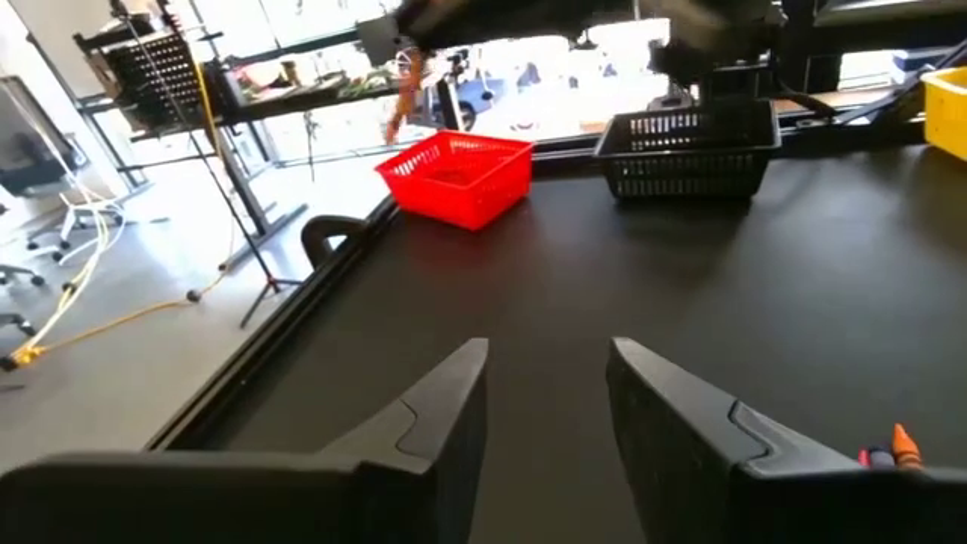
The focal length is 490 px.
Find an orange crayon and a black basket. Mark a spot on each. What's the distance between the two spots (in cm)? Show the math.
Orange crayon: at (904, 446), depth ≈ 21.9 cm
Black basket: at (689, 159), depth ≈ 42.6 cm
Difference in the image plane ≈ 18.0 cm
Depth difference = 42.6 - 21.9 = 20.7 cm
Total distance = sqrt(difference in the image plane^2 + depth difference^2) = sqrt(18.0^2 + 20.7^2) = 27.4 cm
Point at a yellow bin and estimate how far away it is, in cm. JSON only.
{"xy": [945, 82], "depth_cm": 40.0}
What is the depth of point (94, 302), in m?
2.679
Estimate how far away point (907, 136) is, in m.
0.448
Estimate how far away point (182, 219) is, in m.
3.507
